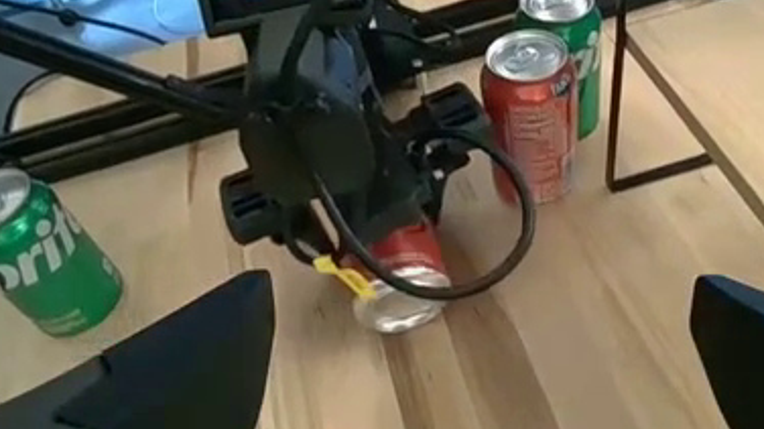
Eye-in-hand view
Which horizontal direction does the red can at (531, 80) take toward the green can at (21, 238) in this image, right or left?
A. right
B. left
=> B.
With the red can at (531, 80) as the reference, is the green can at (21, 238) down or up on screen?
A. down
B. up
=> A.
